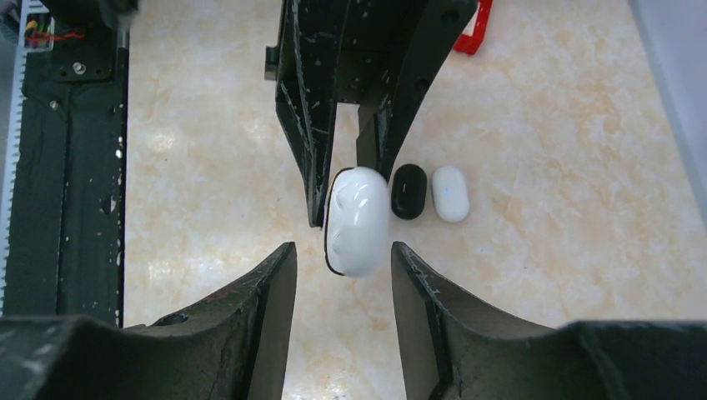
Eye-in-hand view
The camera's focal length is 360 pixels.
Actual length of the glossy white charging case at pixel <357, 245>, please. Answer in cm. Looks like 5.3 cm.
Not the length, the width: how wide is the glossy white charging case at pixel <357, 245>, in cm? I'd say 3.0 cm.
Camera distance of the glossy white charging case at pixel <357, 245>, in cm? About 16.3 cm from the camera.
